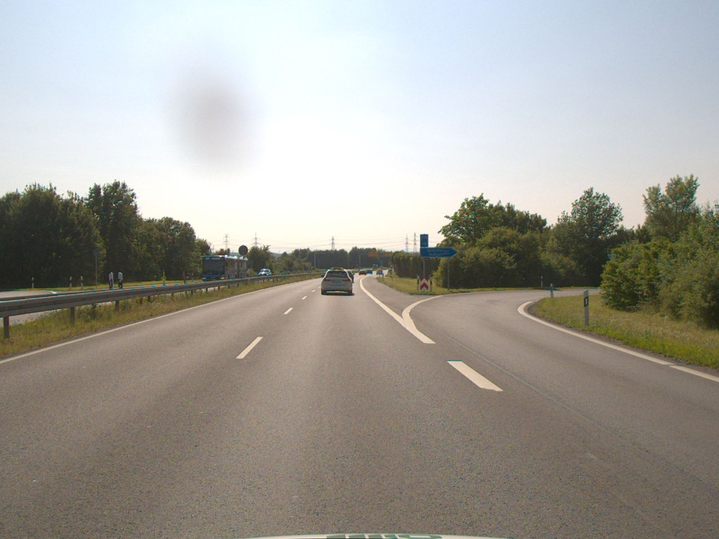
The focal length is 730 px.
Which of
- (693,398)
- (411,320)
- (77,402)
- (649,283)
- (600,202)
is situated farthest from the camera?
(600,202)

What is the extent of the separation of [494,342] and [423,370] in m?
5.25

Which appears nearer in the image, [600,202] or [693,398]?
[693,398]

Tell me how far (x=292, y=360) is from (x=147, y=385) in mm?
3192

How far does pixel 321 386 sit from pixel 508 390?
2406 mm

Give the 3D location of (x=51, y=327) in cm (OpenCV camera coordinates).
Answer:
(-808, 144, 1891)

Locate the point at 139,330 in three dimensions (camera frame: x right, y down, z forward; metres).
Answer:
(-5.32, 1.41, 17.39)

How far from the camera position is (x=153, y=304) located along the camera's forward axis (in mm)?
24982

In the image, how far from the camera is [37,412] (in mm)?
7662

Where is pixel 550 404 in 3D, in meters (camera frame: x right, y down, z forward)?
(2.21, 1.49, 8.46)

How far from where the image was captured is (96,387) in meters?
9.18

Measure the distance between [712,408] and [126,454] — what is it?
6612mm

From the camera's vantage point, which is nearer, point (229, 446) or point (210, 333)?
point (229, 446)

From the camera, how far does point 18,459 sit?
577 centimetres

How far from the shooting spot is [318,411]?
309 inches

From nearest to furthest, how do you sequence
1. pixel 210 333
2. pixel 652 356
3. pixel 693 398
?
pixel 693 398
pixel 652 356
pixel 210 333

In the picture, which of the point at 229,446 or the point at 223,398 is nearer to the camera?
the point at 229,446

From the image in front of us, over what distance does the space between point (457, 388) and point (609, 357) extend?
531 cm

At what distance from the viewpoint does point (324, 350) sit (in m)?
13.9

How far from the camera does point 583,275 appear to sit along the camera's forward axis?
242 ft

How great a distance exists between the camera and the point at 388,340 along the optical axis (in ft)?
51.7

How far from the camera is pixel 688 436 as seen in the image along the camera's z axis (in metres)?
7.01

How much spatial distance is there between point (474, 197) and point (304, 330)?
199 ft
